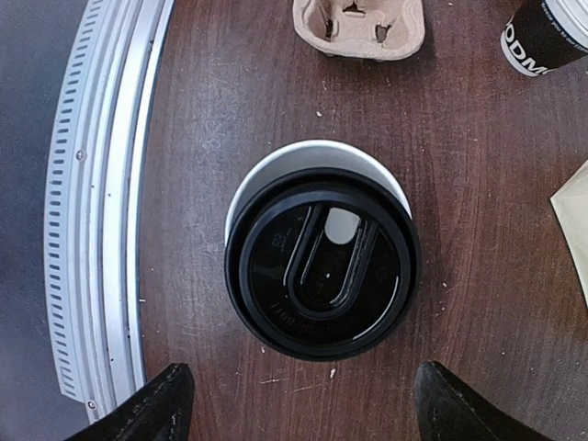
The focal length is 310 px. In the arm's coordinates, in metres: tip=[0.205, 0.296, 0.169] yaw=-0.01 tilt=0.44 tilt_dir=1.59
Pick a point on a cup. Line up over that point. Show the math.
Cup: at (544, 37)
Spot straight below the gripper: (304, 349)
Error right in the picture ~ 0.211 m
Error up in the picture ~ 0.208 m
Picture right, in the arm's axes = (cos(yaw), sin(yaw)) = (cos(-0.01), sin(-0.01)) = (1.000, -0.010)
Picture up, in the arm's axes = (-sin(yaw), cos(yaw)) = (0.010, 1.000)
Move = error right * picture right + error up * picture up = 0.211 * (1.000, -0.010) + 0.208 * (0.010, 1.000) = (0.213, 0.206) m
Target = tip + move = (0.205, 0.296) + (0.213, 0.206) = (0.418, 0.502) m
Distance to move = sqrt(0.213**2 + 0.206**2) = 0.296 m
Lined up before the move (within 0.02 m)? 0.296 >= 0.02, so no
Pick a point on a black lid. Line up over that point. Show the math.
Black lid: at (319, 299)
Spot straight below the gripper: (304, 349)
Error right in the picture ~ 0.007 m
Error up in the picture ~ 0.022 m
Picture right, in the arm's axes = (cos(yaw), sin(yaw)) = (cos(-0.01), sin(-0.01)) = (1.000, -0.010)
Picture up, in the arm's axes = (-sin(yaw), cos(yaw)) = (0.010, 1.000)
Move = error right * picture right + error up * picture up = 0.007 * (1.000, -0.010) + 0.022 * (0.010, 1.000) = (0.007, 0.022) m
Target = tip + move = (0.205, 0.296) + (0.007, 0.022) = (0.212, 0.318) m
Distance to move = sqrt(0.007**2 + 0.022**2) = 0.023 m
Lined up before the move (within 0.02 m)? 0.023 >= 0.02, so no
